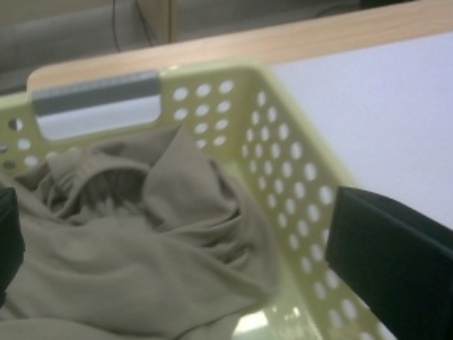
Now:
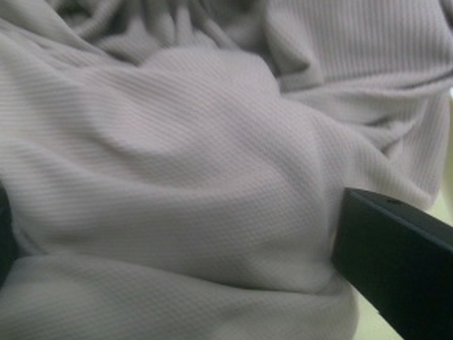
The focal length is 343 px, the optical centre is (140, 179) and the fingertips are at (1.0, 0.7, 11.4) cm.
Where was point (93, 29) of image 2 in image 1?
[63, 212]
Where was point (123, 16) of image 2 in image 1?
[79, 205]
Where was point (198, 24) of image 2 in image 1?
[121, 203]
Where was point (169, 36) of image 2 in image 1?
[102, 212]
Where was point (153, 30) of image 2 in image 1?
[94, 210]
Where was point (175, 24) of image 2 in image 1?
[104, 206]
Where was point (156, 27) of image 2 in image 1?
[96, 208]
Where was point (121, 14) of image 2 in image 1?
[78, 204]
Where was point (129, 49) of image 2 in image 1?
[80, 219]
